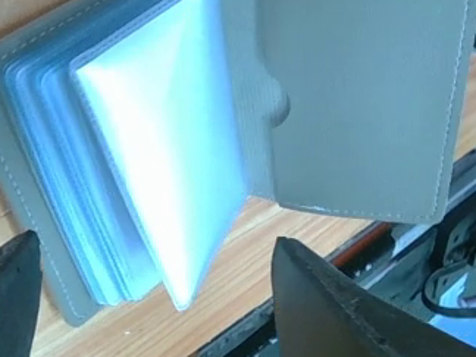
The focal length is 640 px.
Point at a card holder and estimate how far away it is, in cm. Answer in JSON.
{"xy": [247, 72], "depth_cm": 20.2}
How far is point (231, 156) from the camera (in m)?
0.213
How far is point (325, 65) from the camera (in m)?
0.194
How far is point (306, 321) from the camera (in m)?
0.114
